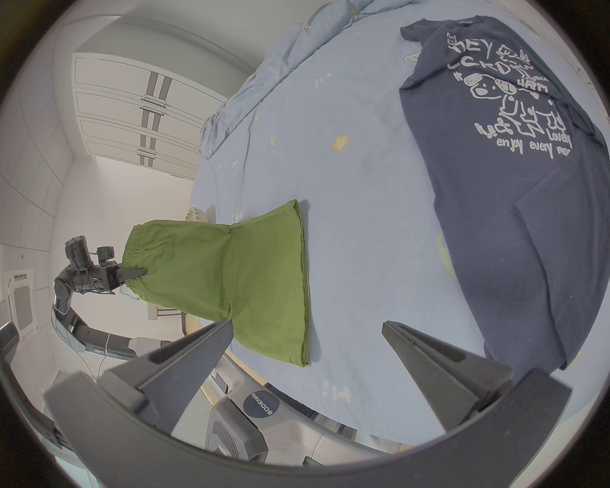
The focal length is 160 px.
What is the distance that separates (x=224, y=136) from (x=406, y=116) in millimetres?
867

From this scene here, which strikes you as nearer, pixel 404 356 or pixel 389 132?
pixel 404 356

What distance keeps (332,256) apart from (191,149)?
206.4cm

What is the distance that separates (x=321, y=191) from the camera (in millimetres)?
257

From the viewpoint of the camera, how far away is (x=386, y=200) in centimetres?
18.6

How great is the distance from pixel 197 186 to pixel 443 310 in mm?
1352

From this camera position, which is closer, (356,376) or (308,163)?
(356,376)

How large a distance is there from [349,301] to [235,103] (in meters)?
0.960

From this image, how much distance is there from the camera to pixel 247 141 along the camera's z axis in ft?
1.680

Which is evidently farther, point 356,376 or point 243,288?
point 243,288

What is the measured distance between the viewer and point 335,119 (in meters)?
0.257

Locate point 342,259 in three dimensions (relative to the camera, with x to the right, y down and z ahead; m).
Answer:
(0.050, 0.020, 0.218)

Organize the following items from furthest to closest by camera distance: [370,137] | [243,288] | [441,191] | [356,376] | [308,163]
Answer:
[243,288], [308,163], [370,137], [356,376], [441,191]

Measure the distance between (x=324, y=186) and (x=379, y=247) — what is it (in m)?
0.131

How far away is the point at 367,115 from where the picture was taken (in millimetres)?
213

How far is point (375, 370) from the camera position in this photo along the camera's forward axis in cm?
16.1

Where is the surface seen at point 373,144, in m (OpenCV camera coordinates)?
(0.100, -0.142, 0.204)

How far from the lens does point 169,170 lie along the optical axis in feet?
5.654

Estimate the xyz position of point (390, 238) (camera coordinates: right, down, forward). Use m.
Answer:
(0.100, -0.007, 0.178)

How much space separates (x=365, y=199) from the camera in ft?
0.673

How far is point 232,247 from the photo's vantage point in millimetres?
395

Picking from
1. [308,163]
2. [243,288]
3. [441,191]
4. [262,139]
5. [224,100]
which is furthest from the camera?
[224,100]

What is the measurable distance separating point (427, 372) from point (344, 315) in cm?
16.2
